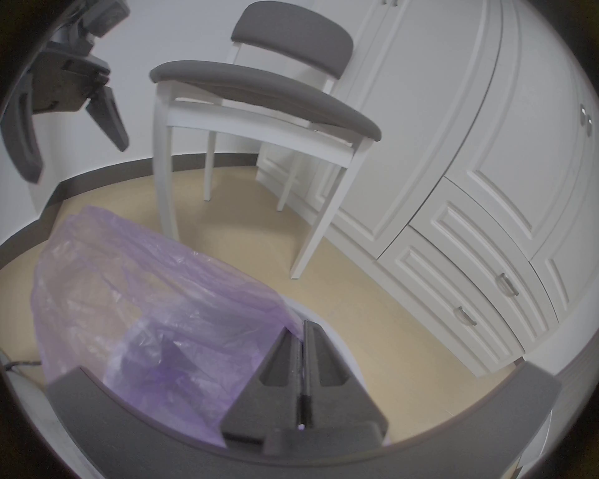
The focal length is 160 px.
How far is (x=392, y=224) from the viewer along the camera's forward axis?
19.64 inches

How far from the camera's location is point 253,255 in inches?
20.05

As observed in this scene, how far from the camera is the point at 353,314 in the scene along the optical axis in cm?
46.8

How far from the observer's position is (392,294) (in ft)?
1.885

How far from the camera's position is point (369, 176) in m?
0.501

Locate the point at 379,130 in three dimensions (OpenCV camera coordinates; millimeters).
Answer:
(135, -185, 224)

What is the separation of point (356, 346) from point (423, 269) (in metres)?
0.337

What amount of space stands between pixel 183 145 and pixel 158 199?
2.204ft

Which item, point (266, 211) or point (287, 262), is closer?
point (287, 262)

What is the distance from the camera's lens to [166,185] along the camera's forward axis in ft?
0.739

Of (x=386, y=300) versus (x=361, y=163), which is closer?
(x=361, y=163)

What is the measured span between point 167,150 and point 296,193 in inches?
23.24

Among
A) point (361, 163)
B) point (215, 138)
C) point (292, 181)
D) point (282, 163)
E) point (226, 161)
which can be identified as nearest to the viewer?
point (361, 163)

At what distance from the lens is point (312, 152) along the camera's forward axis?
0.815 ft

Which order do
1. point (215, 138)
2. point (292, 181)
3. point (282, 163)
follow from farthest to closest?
point (282, 163)
point (292, 181)
point (215, 138)

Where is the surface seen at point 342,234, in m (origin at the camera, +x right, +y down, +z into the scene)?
(0.177, -0.020, 0.655)

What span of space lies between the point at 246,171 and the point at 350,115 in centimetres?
92.4

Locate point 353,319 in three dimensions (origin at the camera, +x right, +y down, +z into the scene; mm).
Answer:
(166, 245, 451)

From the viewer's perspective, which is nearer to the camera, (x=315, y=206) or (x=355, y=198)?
(x=355, y=198)

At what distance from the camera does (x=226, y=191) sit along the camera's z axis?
73.3 cm

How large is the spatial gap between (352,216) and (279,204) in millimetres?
332

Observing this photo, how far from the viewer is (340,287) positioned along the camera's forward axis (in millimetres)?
533

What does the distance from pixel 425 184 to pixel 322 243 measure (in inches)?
17.43
